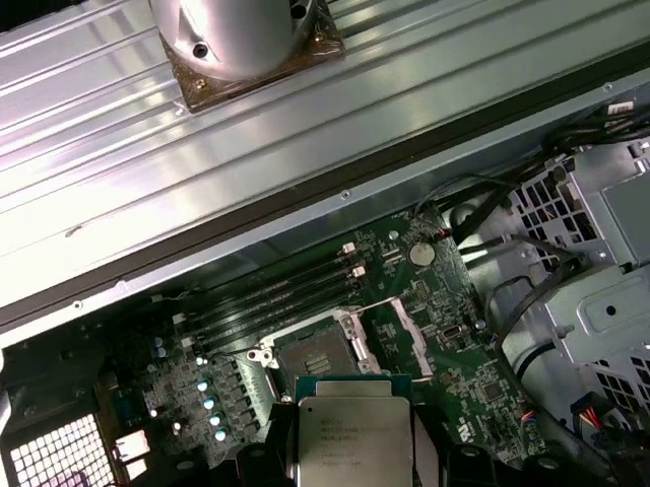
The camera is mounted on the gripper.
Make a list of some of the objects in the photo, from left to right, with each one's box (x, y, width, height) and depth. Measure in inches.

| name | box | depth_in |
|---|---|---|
| green motherboard | [132, 211, 411, 254] | 13.0 |
| black cable bundle | [413, 156, 132, 89] | 13.4 |
| black cable bundle | [543, 108, 107, 46] | 9.2 |

